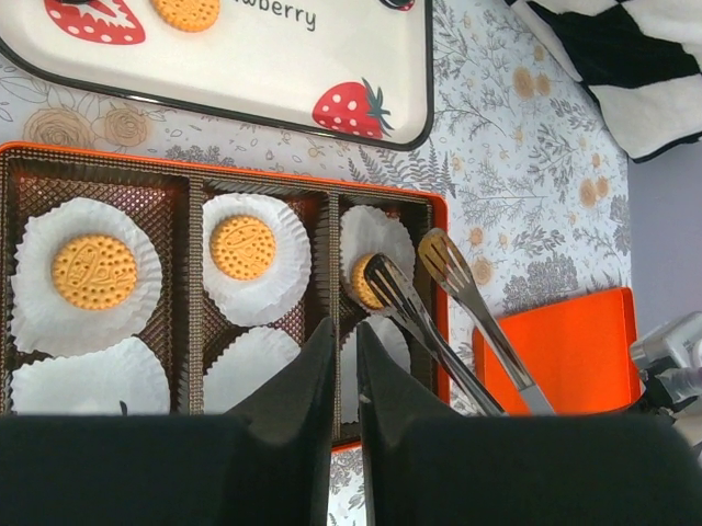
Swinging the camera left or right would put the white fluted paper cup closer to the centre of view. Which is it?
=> left
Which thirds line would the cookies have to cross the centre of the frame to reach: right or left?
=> right
